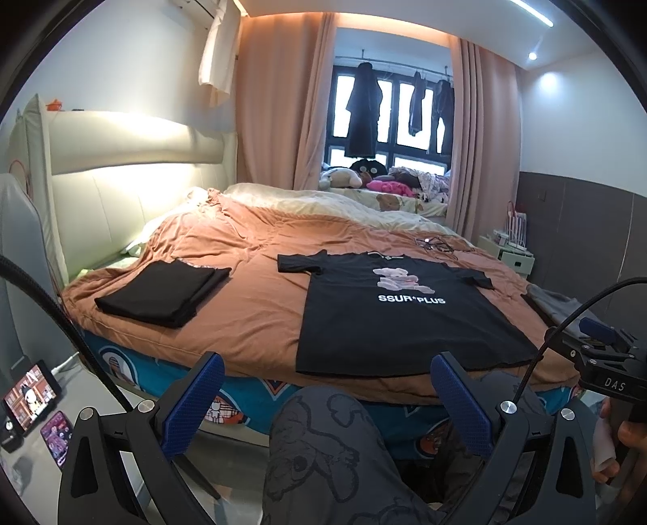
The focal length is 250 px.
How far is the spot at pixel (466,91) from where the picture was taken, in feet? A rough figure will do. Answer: 4 ft
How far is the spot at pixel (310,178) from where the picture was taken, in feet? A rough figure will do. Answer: 6 ft
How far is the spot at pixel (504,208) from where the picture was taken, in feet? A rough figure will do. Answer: 6 ft
